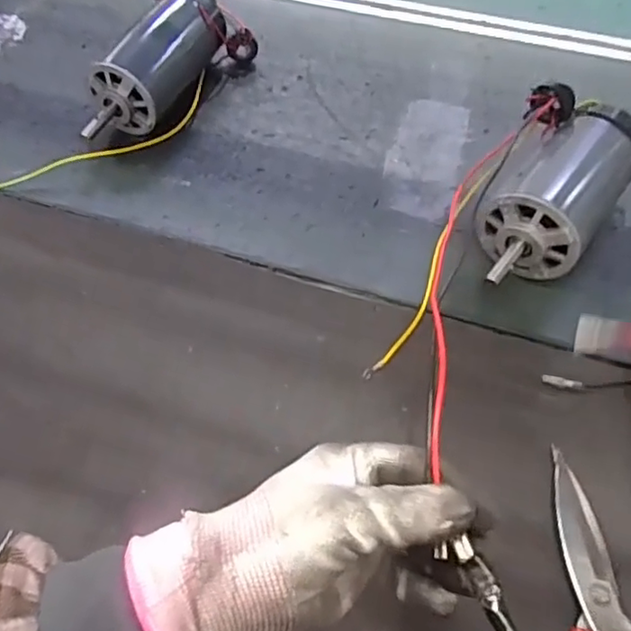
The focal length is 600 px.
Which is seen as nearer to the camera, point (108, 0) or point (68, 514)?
point (68, 514)

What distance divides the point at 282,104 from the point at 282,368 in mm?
315

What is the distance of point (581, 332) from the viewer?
40.1 cm

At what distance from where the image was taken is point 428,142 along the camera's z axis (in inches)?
23.94

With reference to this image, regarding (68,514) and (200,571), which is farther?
(68,514)

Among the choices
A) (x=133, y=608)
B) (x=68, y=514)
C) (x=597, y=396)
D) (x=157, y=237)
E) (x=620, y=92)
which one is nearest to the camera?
(x=133, y=608)

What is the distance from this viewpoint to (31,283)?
18.60 inches

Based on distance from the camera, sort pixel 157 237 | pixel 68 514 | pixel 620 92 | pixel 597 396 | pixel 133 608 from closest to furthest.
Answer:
pixel 133 608, pixel 68 514, pixel 597 396, pixel 157 237, pixel 620 92

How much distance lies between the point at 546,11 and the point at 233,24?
386 millimetres

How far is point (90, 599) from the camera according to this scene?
0.828 ft

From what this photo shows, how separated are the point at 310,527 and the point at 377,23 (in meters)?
0.64

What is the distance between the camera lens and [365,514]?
0.27 m

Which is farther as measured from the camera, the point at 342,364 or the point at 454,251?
the point at 454,251

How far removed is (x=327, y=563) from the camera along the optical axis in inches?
10.44

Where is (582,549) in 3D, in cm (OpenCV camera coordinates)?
(16.1, 14.1, 39.7)

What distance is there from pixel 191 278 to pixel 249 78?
282 millimetres

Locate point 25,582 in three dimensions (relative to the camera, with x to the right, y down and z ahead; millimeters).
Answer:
(-121, 111, 251)

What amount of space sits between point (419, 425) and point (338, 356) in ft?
0.25

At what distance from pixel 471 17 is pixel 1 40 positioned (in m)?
0.57

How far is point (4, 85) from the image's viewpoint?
0.62 metres

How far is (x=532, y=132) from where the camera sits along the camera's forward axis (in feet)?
1.76

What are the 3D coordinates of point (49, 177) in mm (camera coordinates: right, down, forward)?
(-255, -132, 551)

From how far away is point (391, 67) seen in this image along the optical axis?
0.67 meters
